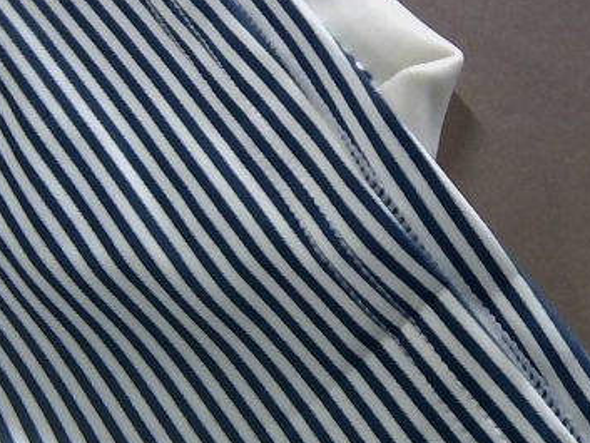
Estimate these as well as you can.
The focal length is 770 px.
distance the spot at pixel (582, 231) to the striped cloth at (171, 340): 111 mm
